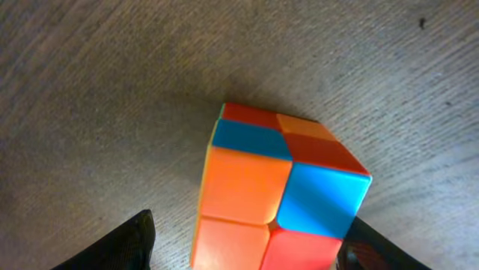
Operator: What translation of the gripper, in its own frame, lands the fingertips on the colour cube at x=287, y=182 (cm)? Format: JSON Use signs: + is right and down and forward.
Robot: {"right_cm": 1.5, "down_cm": -2.8, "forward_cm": -1.2}
